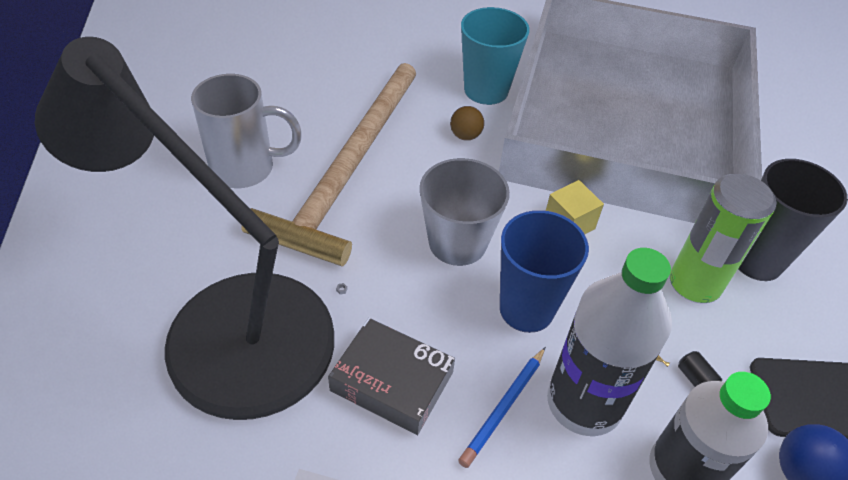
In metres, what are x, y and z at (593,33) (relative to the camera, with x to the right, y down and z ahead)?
(0.228, -0.278, 0.971)

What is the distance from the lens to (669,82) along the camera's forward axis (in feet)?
3.05

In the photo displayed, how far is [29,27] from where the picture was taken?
7.334 ft

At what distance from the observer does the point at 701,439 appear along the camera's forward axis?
51.8cm

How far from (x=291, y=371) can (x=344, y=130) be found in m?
0.33

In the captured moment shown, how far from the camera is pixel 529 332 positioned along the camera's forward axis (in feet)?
2.23

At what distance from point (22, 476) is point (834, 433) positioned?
64.3 centimetres

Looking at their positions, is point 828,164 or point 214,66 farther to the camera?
point 214,66

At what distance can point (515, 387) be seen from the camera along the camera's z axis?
2.073ft

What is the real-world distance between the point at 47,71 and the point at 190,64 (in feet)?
4.79

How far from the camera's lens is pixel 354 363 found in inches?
24.40

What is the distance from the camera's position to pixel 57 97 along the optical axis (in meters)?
0.52

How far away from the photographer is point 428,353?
0.63 metres

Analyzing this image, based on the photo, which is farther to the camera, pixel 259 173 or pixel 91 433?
pixel 259 173

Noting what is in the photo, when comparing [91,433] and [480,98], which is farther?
[480,98]

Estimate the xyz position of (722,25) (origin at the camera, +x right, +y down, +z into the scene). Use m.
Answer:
(0.378, -0.272, 0.915)

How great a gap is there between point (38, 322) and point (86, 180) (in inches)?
7.15
